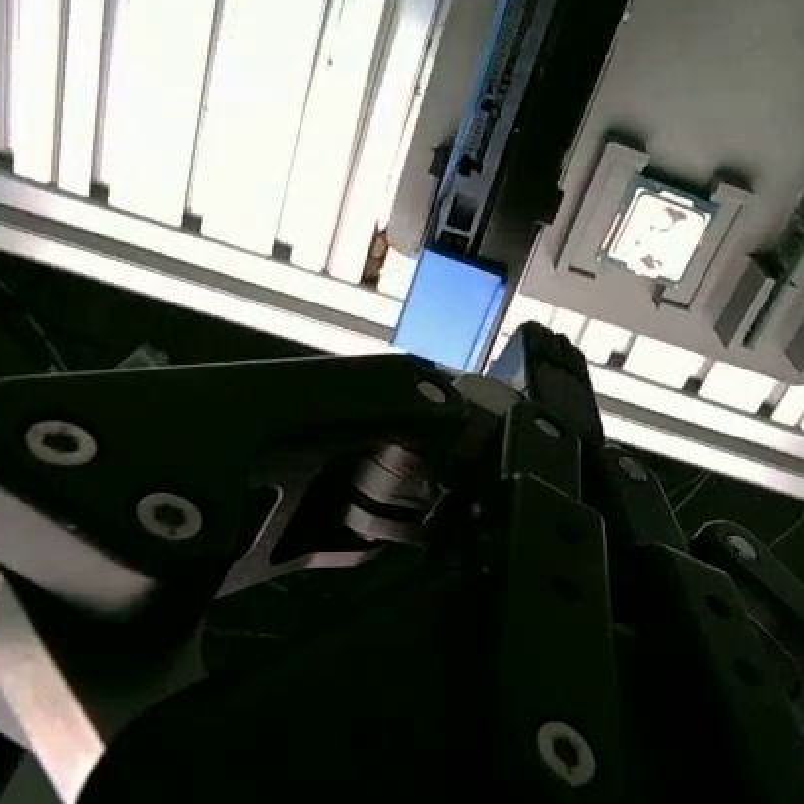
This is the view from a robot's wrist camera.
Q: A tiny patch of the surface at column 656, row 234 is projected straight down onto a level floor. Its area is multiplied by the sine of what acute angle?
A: about 89 deg
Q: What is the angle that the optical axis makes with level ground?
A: about 59 deg
